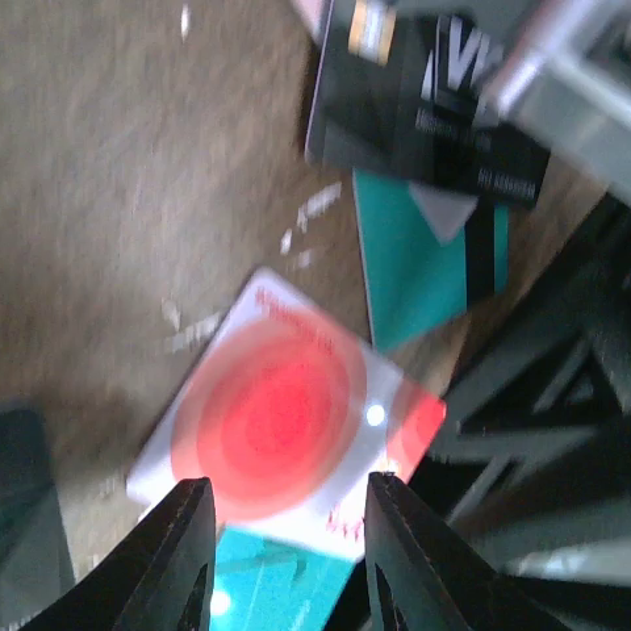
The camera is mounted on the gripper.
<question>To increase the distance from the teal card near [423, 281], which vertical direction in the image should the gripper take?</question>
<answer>down</answer>
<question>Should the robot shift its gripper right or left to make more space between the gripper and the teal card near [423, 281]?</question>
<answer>left</answer>
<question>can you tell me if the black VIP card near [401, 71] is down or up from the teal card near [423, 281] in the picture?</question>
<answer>up</answer>
